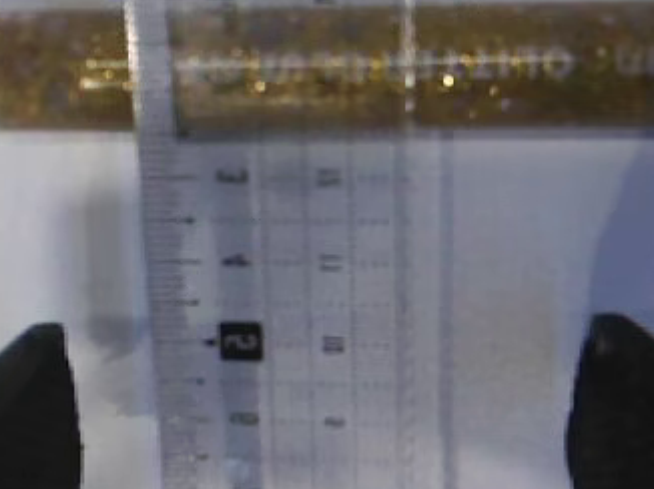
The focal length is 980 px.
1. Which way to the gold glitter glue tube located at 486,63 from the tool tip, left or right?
right
